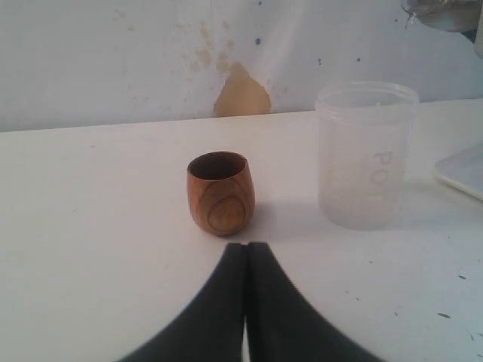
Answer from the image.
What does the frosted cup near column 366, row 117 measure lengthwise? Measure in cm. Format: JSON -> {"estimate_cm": 16.1}
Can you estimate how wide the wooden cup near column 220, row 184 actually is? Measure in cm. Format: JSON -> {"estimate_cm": 7.0}
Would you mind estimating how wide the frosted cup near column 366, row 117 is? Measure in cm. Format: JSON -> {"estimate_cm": 8.5}
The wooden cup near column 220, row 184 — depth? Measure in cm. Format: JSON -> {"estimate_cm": 37.0}
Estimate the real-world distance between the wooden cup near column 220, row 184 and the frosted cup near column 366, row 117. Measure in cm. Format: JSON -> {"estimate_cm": 15.2}
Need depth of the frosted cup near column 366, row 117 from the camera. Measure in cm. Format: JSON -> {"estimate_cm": 34.6}
